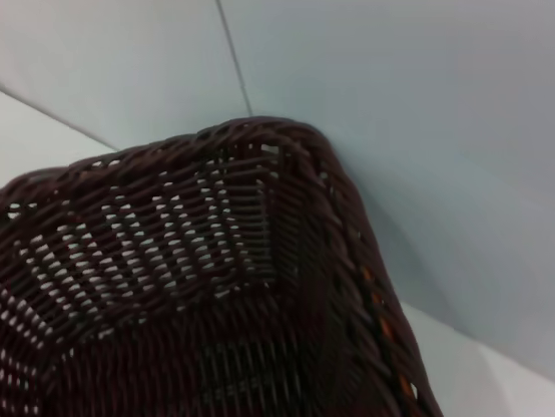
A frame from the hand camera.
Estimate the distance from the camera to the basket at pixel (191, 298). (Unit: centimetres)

approximately 36.0 centimeters

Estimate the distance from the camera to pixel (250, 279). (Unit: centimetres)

approximately 35.9 centimeters

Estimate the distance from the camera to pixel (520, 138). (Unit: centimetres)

approximately 20.4 centimeters

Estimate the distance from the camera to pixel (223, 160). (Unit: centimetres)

approximately 30.5 centimeters

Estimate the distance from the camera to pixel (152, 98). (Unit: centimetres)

approximately 36.3 centimeters

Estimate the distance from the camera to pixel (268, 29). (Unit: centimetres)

approximately 24.6 centimeters

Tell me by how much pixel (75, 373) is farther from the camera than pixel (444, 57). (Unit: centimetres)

approximately 14.7 centimeters

